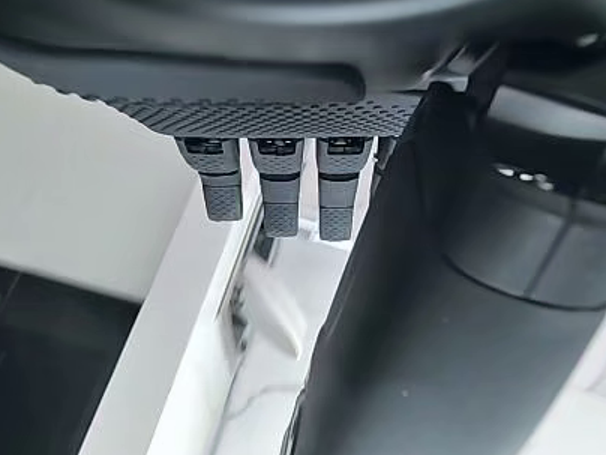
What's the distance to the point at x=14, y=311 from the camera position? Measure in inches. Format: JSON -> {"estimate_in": 12.5}
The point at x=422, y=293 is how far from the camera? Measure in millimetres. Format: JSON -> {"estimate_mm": 60}
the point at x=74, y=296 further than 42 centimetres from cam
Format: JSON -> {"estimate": false}
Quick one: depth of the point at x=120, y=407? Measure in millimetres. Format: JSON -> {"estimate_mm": 269}
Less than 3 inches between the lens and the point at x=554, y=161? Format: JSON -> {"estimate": true}
